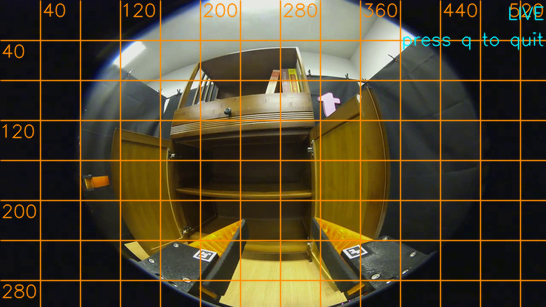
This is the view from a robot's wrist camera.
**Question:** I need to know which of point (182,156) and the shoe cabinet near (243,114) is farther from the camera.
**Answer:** point (182,156)

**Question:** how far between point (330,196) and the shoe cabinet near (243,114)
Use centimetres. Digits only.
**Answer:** 39.9

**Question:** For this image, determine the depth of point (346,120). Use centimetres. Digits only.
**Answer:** 22.0

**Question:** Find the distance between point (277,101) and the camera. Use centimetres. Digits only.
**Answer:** 45.2

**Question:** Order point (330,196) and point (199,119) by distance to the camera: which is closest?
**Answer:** point (330,196)

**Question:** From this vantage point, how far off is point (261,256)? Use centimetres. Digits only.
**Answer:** 51.3

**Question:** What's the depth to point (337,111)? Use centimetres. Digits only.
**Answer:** 24.5

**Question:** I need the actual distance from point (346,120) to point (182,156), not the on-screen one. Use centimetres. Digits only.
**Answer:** 65.3

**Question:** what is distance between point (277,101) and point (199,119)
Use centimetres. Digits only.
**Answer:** 30.9

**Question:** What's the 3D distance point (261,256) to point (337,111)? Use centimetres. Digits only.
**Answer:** 75.7

